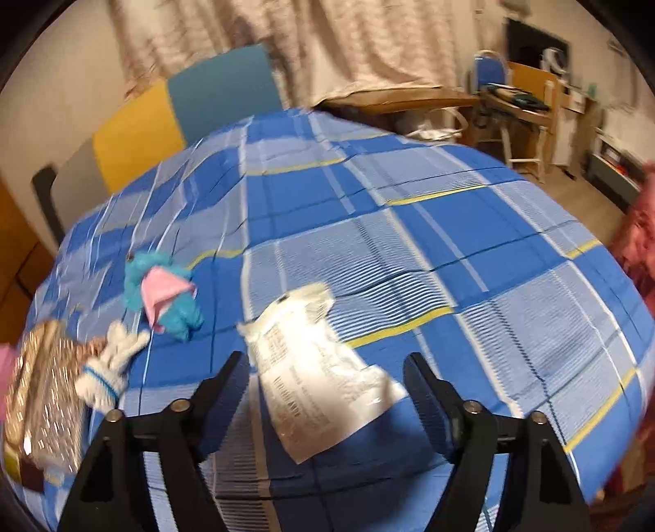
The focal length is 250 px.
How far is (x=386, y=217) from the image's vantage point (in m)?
0.27

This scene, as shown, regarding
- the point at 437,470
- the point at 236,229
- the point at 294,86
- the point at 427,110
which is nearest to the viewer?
the point at 437,470

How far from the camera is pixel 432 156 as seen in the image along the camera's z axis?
352 mm

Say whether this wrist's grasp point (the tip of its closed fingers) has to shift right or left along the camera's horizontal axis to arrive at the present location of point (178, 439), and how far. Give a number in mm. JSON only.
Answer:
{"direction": "left", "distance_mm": 44}

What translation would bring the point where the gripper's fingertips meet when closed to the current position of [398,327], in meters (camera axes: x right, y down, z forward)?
(0.055, -0.005, 0.056)

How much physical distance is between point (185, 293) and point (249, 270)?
7.4cm

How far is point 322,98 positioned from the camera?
791 mm

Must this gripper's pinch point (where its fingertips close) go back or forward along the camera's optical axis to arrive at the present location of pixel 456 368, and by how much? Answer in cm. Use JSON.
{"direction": "forward", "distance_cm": 2.5}

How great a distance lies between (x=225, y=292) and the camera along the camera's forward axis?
24.3cm

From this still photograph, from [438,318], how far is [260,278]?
0.556ft

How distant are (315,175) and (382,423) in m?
0.34

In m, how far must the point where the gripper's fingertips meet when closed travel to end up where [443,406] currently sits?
0.07

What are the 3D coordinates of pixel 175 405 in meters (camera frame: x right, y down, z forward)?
(-0.051, 0.040, 0.068)

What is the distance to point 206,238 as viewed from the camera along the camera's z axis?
0.32 metres

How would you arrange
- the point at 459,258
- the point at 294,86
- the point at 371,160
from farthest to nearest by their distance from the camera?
the point at 294,86, the point at 371,160, the point at 459,258

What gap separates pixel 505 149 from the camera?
1.01 m

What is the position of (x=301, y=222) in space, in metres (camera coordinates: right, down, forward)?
(-0.028, -0.075, 0.292)

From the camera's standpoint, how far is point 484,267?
0.20m

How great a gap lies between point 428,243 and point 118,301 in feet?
1.39

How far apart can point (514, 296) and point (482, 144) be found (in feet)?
5.26

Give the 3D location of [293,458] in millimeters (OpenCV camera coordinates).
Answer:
(-21, 113, 136)

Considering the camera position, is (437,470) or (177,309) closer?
(437,470)

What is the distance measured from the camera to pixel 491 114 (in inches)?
36.56

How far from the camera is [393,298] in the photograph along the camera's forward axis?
203 millimetres

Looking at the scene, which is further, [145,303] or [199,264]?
[199,264]

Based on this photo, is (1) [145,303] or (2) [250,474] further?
(1) [145,303]

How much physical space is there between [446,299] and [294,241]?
168mm
